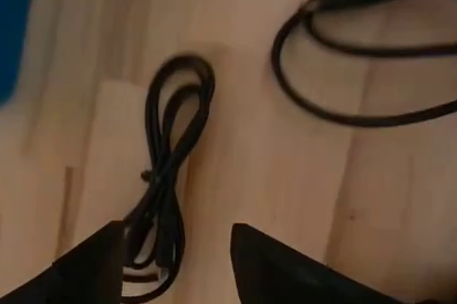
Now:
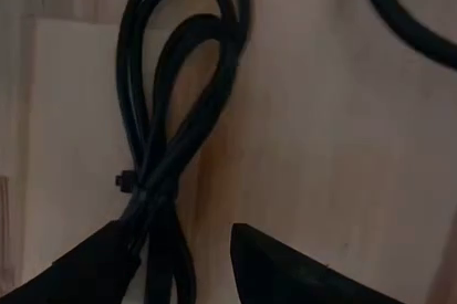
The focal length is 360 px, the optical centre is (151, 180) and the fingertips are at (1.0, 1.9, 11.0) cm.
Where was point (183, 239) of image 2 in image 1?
[179, 211]
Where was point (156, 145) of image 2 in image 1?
[165, 153]
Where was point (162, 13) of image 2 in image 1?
[169, 83]
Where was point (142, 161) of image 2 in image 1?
[156, 162]
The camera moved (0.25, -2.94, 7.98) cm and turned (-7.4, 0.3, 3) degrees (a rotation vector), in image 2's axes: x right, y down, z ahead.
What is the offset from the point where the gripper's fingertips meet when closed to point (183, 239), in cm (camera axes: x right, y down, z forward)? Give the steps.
Match in image 1: (179, 211)
Lens distortion: small
With the camera's turn undone = (179, 211) rotated by (7.4, -0.3, -3) degrees = (177, 163)
Shift in y = 163 - 239 = -76 px
Pixels from centre = 163 - 180 = -17 px
Depth = (focal length * move down - pixels from centre * move ahead) / shift = (360 * (-2.94) - (-17) * 7.98) / (-76) = (-1058.4 - (-135.66)) / (-76) = -922.74 / (-76) = 12.1 cm
Right of the camera = (x - centre x) * depth / focal length = (183 - 151) * 12.1 / 360 = 1.1 cm
Down from the camera = (y - centre y) * depth / focal length = (239 - 180) * 12.1 / 360 = 2.0 cm
Offset = (right, down, depth) - fingertips = (1.1, 2.0, 12.1) - (1.0, 1.9, 11.0) = (0.1, 0.1, 1.1) cm
Between the fingers? maybe
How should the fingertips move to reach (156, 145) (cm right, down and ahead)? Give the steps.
Match in image 1: (165, 153)
Lens distortion: small
With the camera's turn undone = (165, 153) rotated by (7.4, -0.3, -3) degrees = (161, 105)
Shift in y = 105 - 145 = -40 px
Pixels from centre = 105 - 180 = -75 px
Depth = (focal length * move down - pixels from centre * move ahead) / shift = (360 * (-2.94) - (-75) * 7.98) / (-40) = (-1058.4 - (-598.5)) / (-40) = -459.9 / (-40) = 11.5 cm
Right of the camera = (x - centre x) * depth / focal length = (156 - 151) * 11.5 / 360 = 0.2 cm
Down from the camera = (y - centre y) * depth / focal length = (145 - 180) * 11.5 / 360 = -1.1 cm
Offset = (right, down, depth) - fingertips = (0.2, -1.1, 11.5) - (1.0, 1.9, 11.0) = (-0.8, -3.0, 0.5) cm
Between the fingers? no
